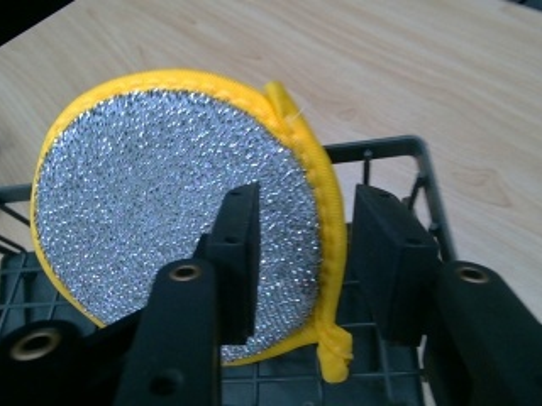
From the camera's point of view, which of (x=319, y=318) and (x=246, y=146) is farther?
(x=319, y=318)

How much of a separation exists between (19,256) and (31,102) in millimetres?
210

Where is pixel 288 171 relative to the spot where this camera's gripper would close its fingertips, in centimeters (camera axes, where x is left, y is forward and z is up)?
(0.5, 0.4, 1.6)

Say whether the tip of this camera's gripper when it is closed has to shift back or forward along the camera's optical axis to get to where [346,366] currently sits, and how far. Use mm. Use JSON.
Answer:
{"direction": "forward", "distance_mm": 27}

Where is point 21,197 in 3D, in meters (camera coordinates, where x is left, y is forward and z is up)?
(0.109, 0.162, 0.003)

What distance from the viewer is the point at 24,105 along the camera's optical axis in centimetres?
36.0

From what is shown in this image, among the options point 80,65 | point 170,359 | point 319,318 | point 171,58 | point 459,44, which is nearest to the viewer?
point 170,359

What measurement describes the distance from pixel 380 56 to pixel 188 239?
0.842 feet

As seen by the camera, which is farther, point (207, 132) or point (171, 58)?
point (171, 58)

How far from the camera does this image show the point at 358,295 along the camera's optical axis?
0.186 m

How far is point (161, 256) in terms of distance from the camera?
0.123 metres

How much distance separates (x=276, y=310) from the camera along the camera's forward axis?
0.441 ft

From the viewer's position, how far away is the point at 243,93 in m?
0.113

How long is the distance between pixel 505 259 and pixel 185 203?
0.183 meters

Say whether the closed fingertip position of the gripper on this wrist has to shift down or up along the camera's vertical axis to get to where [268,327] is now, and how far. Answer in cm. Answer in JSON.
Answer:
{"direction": "down", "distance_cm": 4.0}

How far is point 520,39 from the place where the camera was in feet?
0.931

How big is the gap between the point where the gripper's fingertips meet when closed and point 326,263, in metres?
0.021

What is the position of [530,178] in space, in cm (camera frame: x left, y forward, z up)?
(-16.2, 22.5, 1.5)

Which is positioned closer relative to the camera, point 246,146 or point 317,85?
point 246,146

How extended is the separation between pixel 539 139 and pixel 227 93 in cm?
22.8

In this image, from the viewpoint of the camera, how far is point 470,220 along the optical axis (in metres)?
0.219

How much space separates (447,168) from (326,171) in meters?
0.161

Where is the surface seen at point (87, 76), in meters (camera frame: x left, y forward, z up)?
(0.181, 0.364, 0.125)

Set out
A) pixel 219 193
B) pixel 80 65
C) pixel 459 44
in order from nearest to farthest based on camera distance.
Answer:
1. pixel 219 193
2. pixel 459 44
3. pixel 80 65

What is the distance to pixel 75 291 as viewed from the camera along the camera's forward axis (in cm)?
13.8

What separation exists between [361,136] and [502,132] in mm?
93

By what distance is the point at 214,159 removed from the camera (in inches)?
4.64
